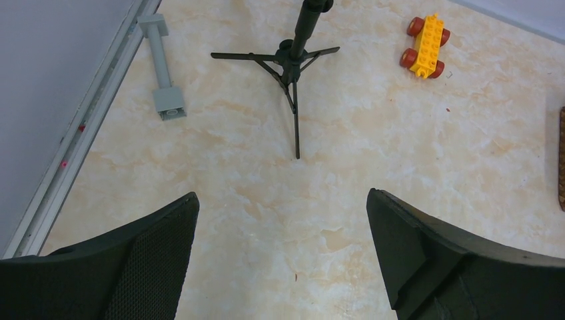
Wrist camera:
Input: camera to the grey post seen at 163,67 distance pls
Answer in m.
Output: Estimated at 0.367m.
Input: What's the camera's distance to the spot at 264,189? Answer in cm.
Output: 37.3cm or so.
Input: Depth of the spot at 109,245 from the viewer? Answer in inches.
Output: The depth is 3.0in.
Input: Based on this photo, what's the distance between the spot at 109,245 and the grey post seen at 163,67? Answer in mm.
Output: Estimated: 342mm.
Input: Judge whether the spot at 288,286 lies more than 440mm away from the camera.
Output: no
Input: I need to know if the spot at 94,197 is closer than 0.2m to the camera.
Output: no
